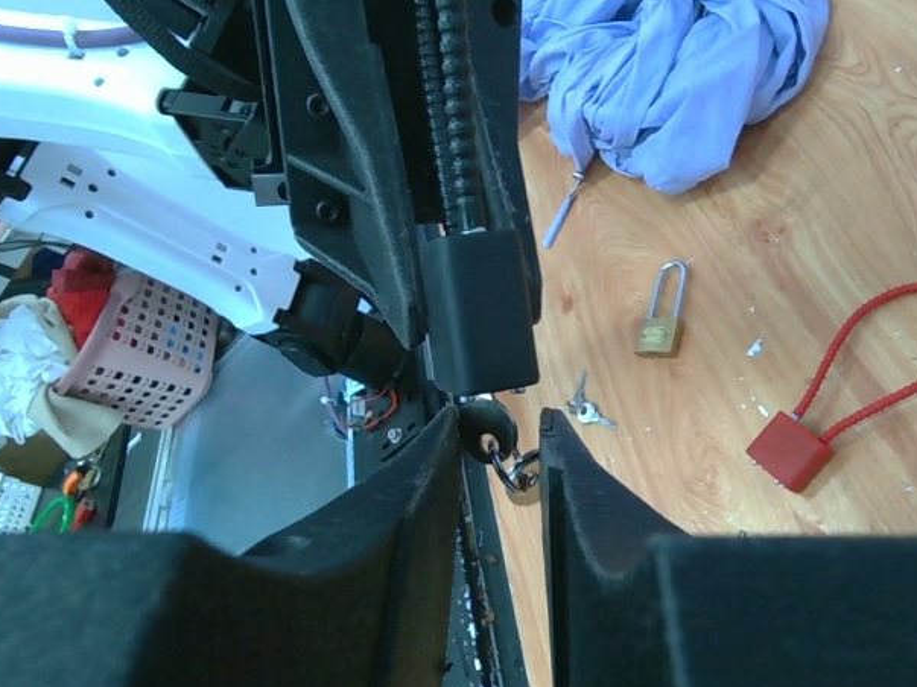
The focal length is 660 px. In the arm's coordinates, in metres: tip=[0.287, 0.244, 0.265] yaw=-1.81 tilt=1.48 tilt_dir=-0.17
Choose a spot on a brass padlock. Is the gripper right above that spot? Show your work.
Brass padlock: at (659, 332)
Spot straight below the gripper: (504, 422)
Gap right in the image ≈ -0.074 m (as if seen from straight overhead; perspective puts the point's pixel right of the landing spot)
Gap up in the image ≈ 0.185 m
Image right, in the arm's axes = (cos(yaw), sin(yaw)) = (cos(-1.81), sin(-1.81)) = (-0.237, -0.972)
Image up, in the arm's axes = (-sin(yaw), cos(yaw)) = (0.972, -0.237)
Move = gap right × image right + gap up × image up = -0.074 × (-0.237, -0.972) + 0.185 × (0.972, -0.237) = (0.197, 0.028) m
Target = tip + move = (0.287, 0.244) + (0.197, 0.028) = (0.484, 0.272) m
Length of the move = √(0.197² + 0.028²) = 0.199 m
Lined up (within 0.02 m)? 0.199 ≥ 0.02, so no
